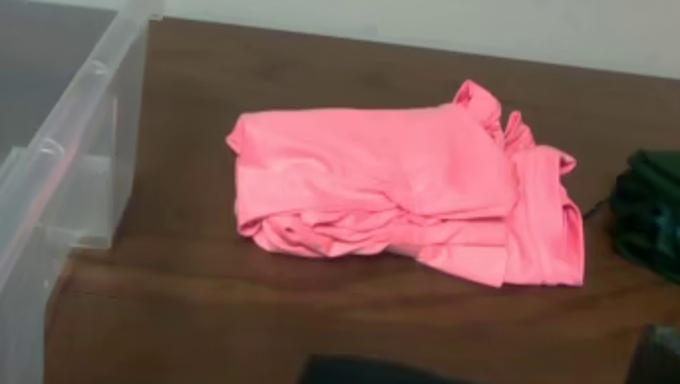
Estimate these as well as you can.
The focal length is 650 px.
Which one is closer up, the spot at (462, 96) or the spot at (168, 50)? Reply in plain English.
The spot at (462, 96) is nearer.
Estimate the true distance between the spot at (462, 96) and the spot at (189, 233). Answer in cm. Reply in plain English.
Straight line: 20.2 centimetres.
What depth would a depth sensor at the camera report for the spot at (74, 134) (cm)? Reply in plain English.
It's roughly 20.0 centimetres from the lens.
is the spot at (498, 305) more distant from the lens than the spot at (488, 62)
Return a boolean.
false
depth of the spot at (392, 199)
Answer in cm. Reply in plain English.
About 35.5 centimetres.
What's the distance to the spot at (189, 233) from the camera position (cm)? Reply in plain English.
Around 35.9 centimetres.
